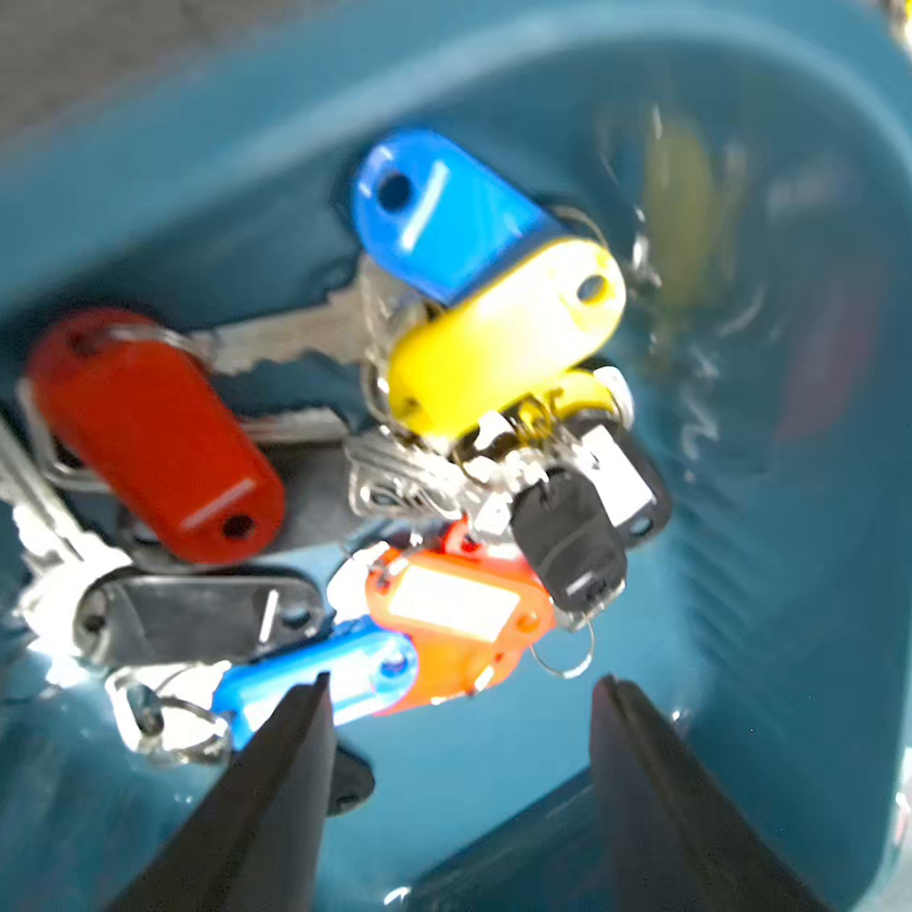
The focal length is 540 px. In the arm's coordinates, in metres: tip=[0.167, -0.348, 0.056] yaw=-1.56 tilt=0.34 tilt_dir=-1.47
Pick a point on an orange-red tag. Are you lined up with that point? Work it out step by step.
Orange-red tag: at (460, 607)
Spot straight below the gripper: (399, 585)
Error right in the image: about 0.015 m
Error up in the image: about -0.010 m
Image right, in the arm's axes = (cos(yaw), sin(yaw)) = (cos(-1.56), sin(-1.56)) = (0.011, -1.000)
Image up, in the arm's axes = (-sin(yaw), cos(yaw)) = (1.000, 0.011)
Move = error right * image right + error up * image up = 0.015 * (0.011, -1.000) + (-0.010) * (1.000, 0.011) = (-0.010, -0.015) m
Goal = tip + move = (0.167, -0.348) + (-0.010, -0.015) = (0.157, -0.363) m
Distance to move = sqrt((-0.010)^2 + (-0.015)^2) = 0.018 m
Lined up (within 0.02 m)? 0.018 < 0.02, so yes
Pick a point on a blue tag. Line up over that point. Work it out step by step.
Blue tag: at (360, 666)
Spot straight below the gripper: (399, 585)
Error right in the image: about -0.010 m
Error up in the image: about -0.023 m
Image right, in the arm's axes = (cos(yaw), sin(yaw)) = (cos(-1.56), sin(-1.56)) = (0.011, -1.000)
Image up, in the arm's axes = (-sin(yaw), cos(yaw)) = (1.000, 0.011)
Move = error right * image right + error up * image up = -0.010 * (0.011, -1.000) + (-0.023) * (1.000, 0.011) = (-0.023, 0.010) m
Goal = tip + move = (0.167, -0.348) + (-0.023, 0.010) = (0.144, -0.338) m
Distance to move = sqrt((-0.023)^2 + 0.010^2) = 0.025 m
Lined up to begin with (within 0.02 m)? 0.025 >= 0.02, so no
